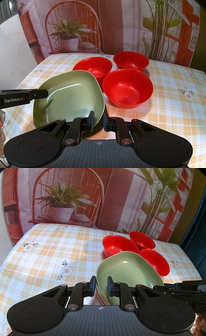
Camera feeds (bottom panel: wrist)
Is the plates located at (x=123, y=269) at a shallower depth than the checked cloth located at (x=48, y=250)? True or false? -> true
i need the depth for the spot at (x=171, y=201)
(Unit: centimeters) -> 39.2 centimeters
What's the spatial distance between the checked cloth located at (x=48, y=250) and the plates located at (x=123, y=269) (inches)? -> 9.4 inches
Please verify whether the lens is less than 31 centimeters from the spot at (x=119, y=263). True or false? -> true
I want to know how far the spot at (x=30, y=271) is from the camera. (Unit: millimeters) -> 211 millimeters
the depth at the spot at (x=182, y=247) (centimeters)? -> 64.5 centimeters
